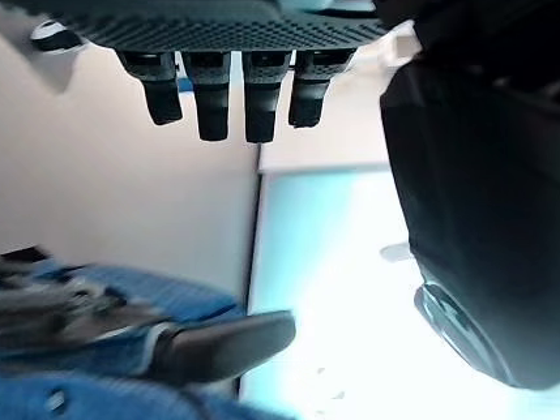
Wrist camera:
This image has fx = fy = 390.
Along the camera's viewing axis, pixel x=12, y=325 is 284 millimetres out.
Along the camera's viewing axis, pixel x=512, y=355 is 74 millimetres out.
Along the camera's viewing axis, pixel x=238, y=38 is 72 millimetres out.
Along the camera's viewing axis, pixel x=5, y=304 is 302 millimetres out.
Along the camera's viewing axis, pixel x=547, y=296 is 64 millimetres out.
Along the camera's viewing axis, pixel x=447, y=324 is 85 millimetres out.
